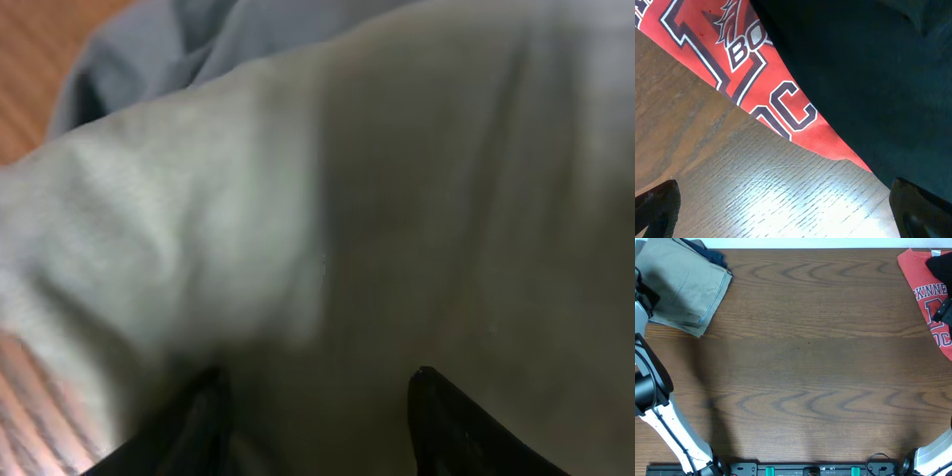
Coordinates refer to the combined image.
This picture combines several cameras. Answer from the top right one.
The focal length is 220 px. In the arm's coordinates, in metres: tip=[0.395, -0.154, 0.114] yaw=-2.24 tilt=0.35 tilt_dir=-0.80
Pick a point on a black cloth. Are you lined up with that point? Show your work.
Black cloth: pixel (891, 78)
Going straight down, the gripper lands at: (778, 142)
Offset right in the image ≈ 0.106 m
Offset up in the image ≈ 0.063 m
Image right, in the arm's axes = (cos(yaw), sin(yaw)) = (cos(-2.24), sin(-2.24)) = (-0.620, -0.784)
Image up, in the arm's axes = (-sin(yaw), cos(yaw)) = (0.784, -0.620)
Move = offset right × image right + offset up × image up = 0.106 × (-0.620, -0.784) + 0.063 × (0.784, -0.620) = (-0.016, -0.122) m
Goal = tip + move = (0.395, -0.154) + (-0.016, -0.122) = (0.379, -0.276) m
Length of the move = √((-0.016)² + (-0.122)²) = 0.123 m
Lined up (within 0.02 m)? 0.123 ≥ 0.02, so no
